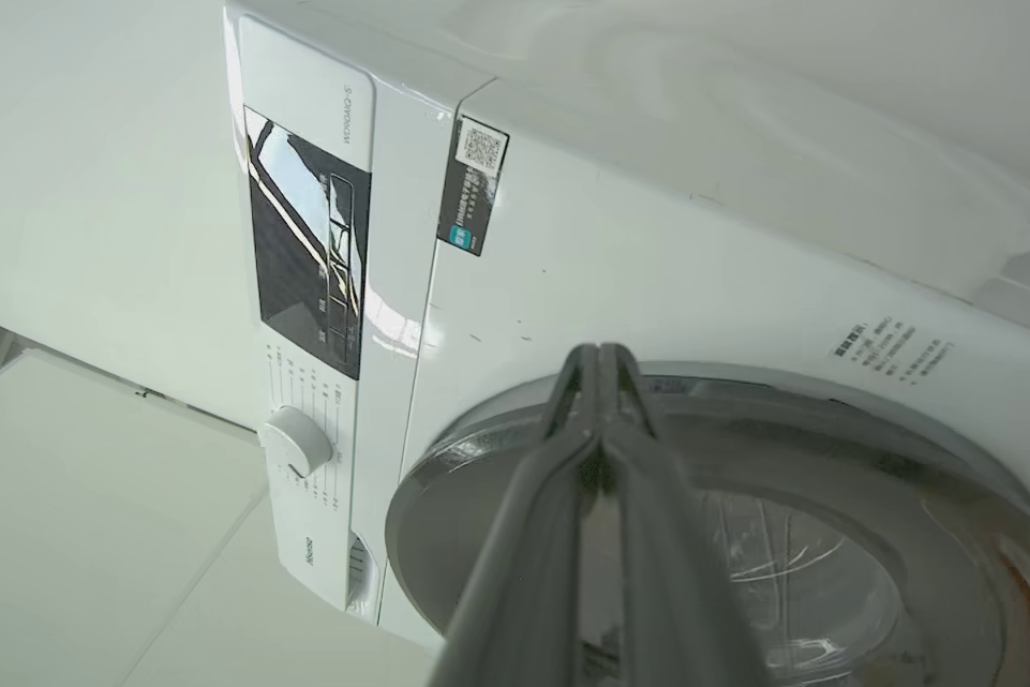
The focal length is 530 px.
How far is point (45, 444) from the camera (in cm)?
115.9
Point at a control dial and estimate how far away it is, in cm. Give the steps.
Position in the image: (297, 442)
Edge pixels: (267, 421), (325, 463)
Span in the image = √((325 - 267)² + (463 - 421)²) = 72 px
Actual span ≈ 5.3 cm
Distance from the camera = focal length × actual span / span in the image = 530 × 5.3 / 72 = 39.0 cm
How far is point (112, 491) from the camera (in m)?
1.13
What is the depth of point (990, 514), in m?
0.25
